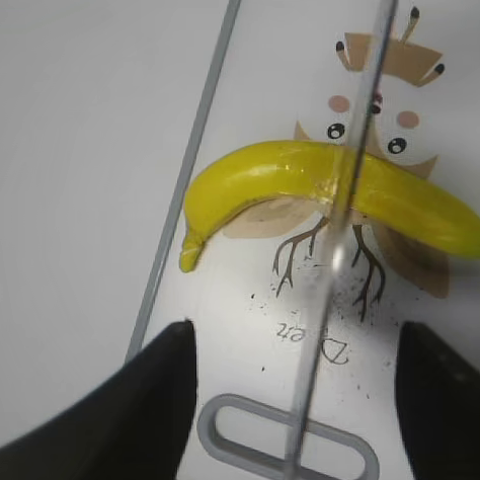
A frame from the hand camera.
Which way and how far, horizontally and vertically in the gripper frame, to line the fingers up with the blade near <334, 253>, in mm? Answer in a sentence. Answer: The in-plane displacement from the gripper axis to the blade near <334, 253> amounts to 25 mm right and 48 mm down.
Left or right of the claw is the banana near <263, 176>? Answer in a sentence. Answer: To grasp the banana near <263, 176>, the jaws have to slide left.
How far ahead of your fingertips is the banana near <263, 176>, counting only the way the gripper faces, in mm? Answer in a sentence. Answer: The banana near <263, 176> lies ahead of the gripper tips, along the gripper axis, by 171 mm.
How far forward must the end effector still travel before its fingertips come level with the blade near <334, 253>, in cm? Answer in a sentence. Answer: To be level with the blade near <334, 253>, the gripper must still advance 17.7 cm.
